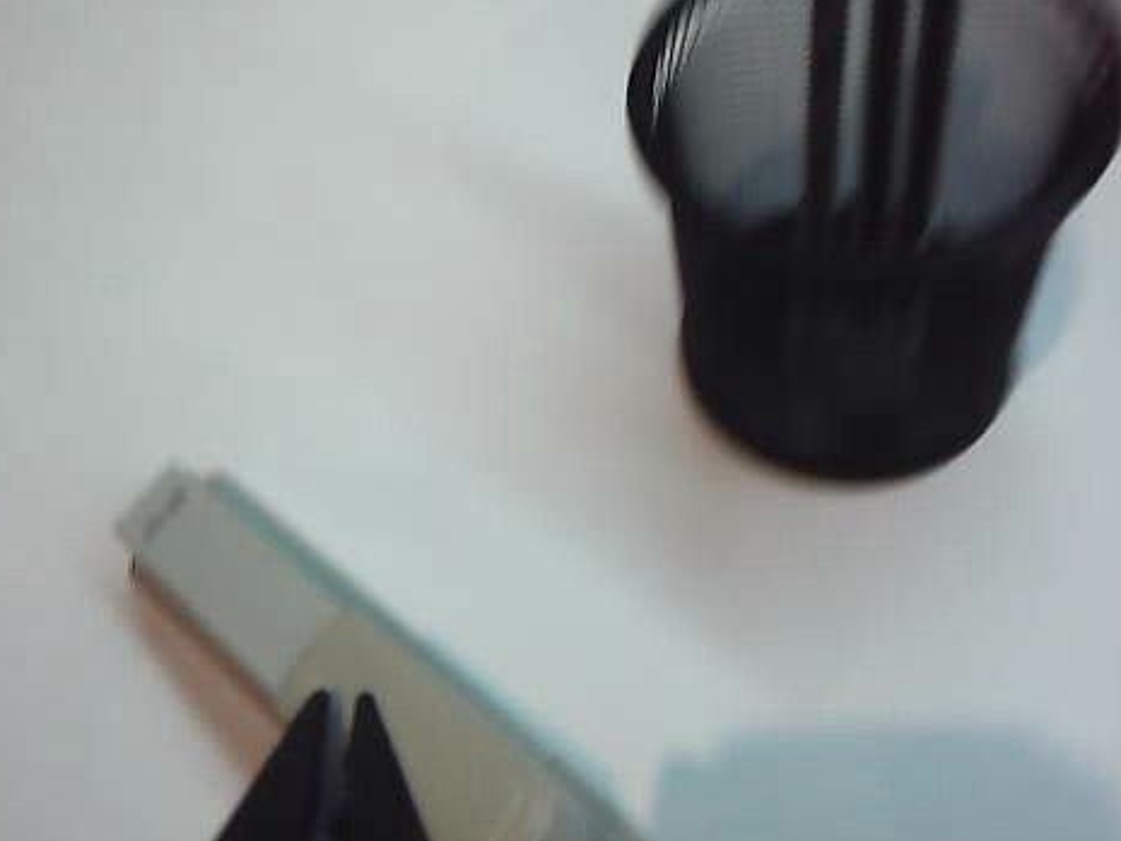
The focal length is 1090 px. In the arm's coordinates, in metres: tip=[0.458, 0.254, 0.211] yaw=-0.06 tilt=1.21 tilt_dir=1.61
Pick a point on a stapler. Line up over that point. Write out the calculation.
Stapler: pixel (348, 647)
Going straight down, the gripper lands: below the picture
Error right in the picture ≈ -0.046 m
Error up in the picture ≈ 0.052 m
Picture right, in the arm's axes = (cos(yaw), sin(yaw)) = (cos(-0.06), sin(-0.06)) = (0.998, -0.060)
Picture up, in the arm's axes = (-sin(yaw), cos(yaw)) = (0.060, 0.998)
Move = error right × picture right + error up × picture up = -0.046 × (0.998, -0.060) + 0.052 × (0.060, 0.998) = (-0.043, 0.055) m
Target = tip + move = (0.458, 0.254) + (-0.043, 0.055) = (0.415, 0.309) m
Distance to move = √((-0.043)² + 0.055²) = 0.070 m
Lined up already (within 0.02 m)? 0.070 ≥ 0.02, so no
